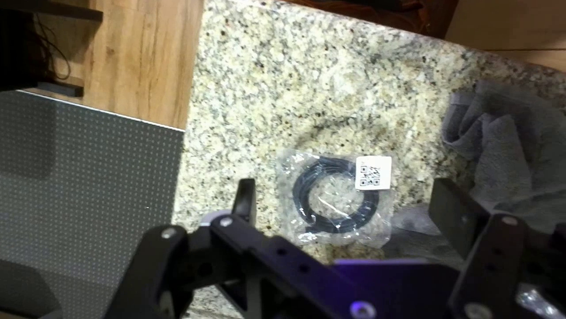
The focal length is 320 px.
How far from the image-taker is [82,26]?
1297 millimetres

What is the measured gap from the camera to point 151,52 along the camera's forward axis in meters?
1.302

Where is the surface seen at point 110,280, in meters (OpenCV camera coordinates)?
(-0.888, 0.610, 1.652)

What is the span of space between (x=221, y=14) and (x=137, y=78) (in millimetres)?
1037

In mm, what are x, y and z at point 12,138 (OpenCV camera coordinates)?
(-1212, -95, 1443)

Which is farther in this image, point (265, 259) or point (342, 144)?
point (342, 144)

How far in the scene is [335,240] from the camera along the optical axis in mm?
545

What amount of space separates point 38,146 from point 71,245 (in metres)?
0.506

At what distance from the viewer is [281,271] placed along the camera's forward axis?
84 mm

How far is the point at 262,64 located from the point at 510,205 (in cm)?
41.5

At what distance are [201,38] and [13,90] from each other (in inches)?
48.02

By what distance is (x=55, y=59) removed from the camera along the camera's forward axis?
1.348 metres

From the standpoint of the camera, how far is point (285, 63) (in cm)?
46.6

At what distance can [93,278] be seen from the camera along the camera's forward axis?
165.6 cm

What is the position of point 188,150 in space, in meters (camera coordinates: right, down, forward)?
(-0.155, -0.016, 0.519)

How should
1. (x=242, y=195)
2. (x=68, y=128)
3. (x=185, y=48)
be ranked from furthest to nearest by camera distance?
1. (x=68, y=128)
2. (x=185, y=48)
3. (x=242, y=195)

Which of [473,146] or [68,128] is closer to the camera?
[473,146]

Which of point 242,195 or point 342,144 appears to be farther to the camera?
point 342,144

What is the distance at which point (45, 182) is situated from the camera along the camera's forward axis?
150.0 cm

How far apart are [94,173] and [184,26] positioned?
77.9 centimetres

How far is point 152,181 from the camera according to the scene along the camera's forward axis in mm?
1471

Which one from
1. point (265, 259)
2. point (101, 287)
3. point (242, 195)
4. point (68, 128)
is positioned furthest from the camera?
point (101, 287)

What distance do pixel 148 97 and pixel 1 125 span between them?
685 mm
